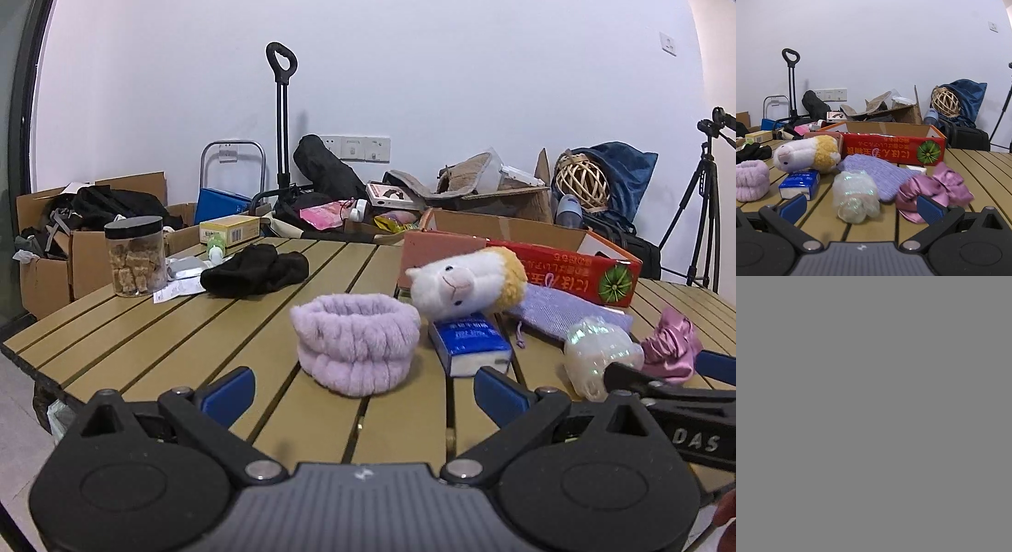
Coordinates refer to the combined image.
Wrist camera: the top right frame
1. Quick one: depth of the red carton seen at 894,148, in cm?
about 40 centimeters
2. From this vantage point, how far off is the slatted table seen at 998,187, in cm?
about 27 centimeters
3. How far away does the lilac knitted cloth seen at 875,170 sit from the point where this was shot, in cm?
about 28 centimeters
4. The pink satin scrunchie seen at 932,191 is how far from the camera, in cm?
about 19 centimeters
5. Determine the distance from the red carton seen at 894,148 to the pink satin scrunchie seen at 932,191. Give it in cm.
about 22 centimeters
